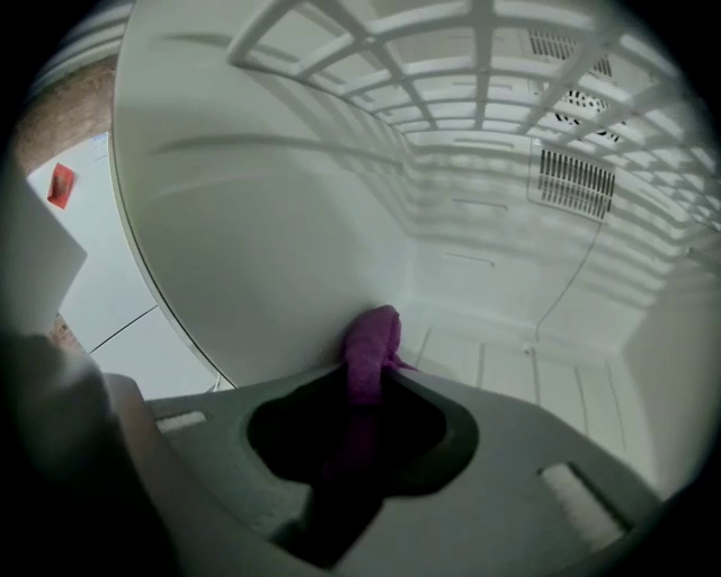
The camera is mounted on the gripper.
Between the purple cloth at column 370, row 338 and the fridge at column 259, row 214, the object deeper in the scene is the purple cloth.
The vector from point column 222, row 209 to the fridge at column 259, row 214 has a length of 1.4 centimeters.
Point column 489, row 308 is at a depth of 17.0 centimeters.
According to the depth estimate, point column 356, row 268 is 11.6 centimeters from the camera.
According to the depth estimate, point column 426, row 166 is 13.9 centimeters from the camera.
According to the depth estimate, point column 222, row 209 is 4.2 centimeters from the camera.
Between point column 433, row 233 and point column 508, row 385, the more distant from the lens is point column 433, row 233.
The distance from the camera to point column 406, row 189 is 14.9 centimeters.
